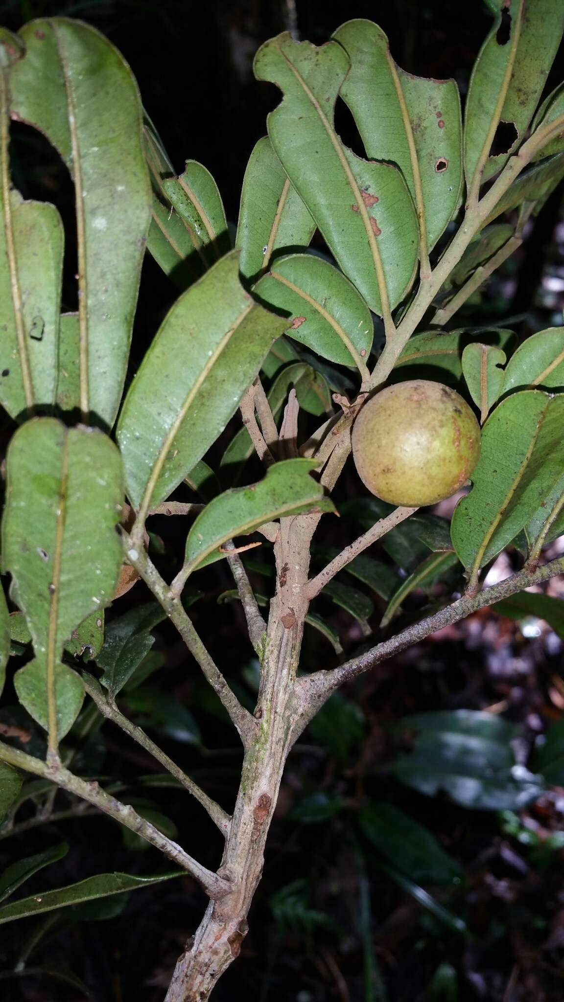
What distance separates the round fruit at x=415, y=443 from the camera? No need to be exact. It's 256 mm away.
What distance separates the green leaf at x=101, y=183 from the camera? No need to be exact. It's 236 mm away.
What distance separates the twig at x=192, y=639 from the camera? No need to be exact. It's 254 mm away.
What distance separates point x=337, y=234 from the camera? No need to be exact. It's 280 mm away.
What distance separates point x=399, y=471 from the camera? No need to be exact. It's 258 mm away.
